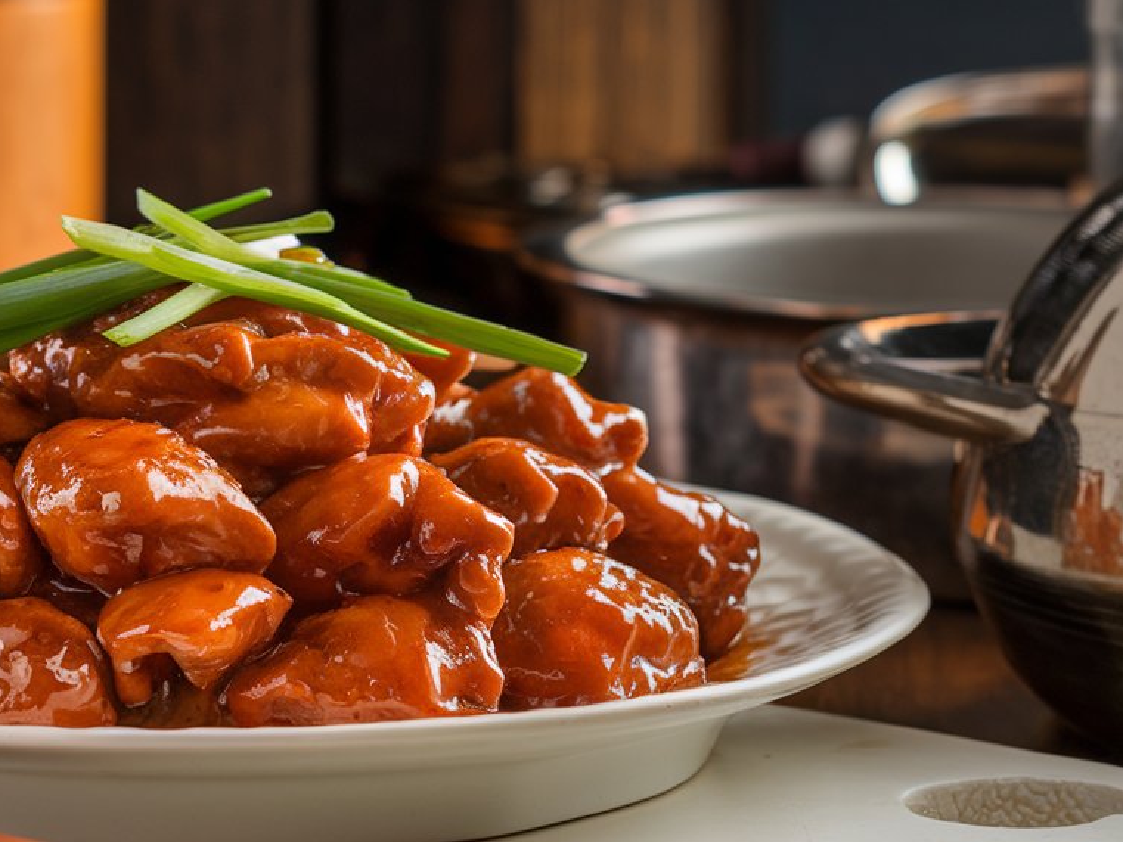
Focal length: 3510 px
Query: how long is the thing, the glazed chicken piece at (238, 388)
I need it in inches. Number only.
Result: 3.2
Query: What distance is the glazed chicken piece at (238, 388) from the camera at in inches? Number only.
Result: 26.8
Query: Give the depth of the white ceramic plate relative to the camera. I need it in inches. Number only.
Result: 24.6
